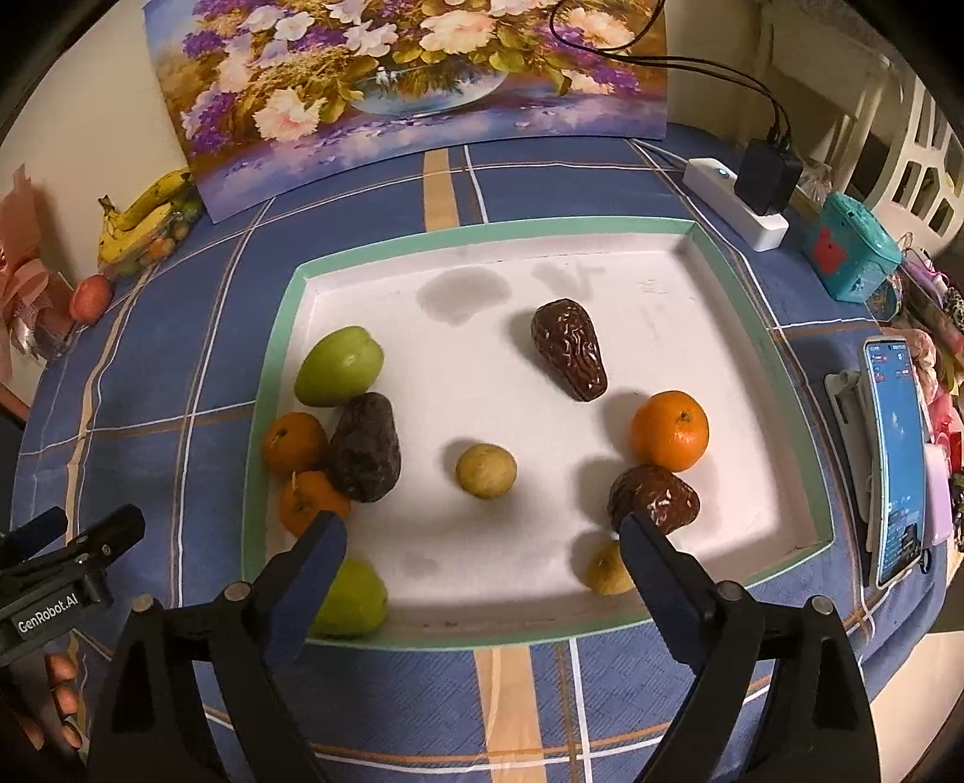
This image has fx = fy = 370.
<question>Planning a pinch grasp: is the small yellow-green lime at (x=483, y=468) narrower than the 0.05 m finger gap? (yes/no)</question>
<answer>yes</answer>
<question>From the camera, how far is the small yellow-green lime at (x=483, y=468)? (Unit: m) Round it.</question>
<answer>The small yellow-green lime at (x=483, y=468) sits about 0.16 m away.</answer>
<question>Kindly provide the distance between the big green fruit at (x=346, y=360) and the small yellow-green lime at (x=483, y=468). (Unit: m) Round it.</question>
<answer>Looks like 0.09 m.</answer>
